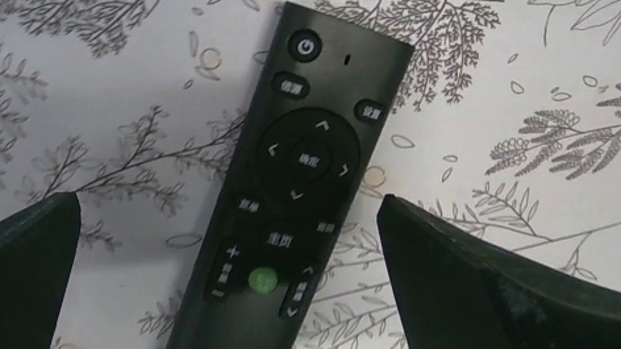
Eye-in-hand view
Q: Am I to the right of the long black remote control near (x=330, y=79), meaning I should slide left?
A: No.
Q: how much further forward from the fingertips to the long black remote control
In cm, please.
A: 2.3cm.
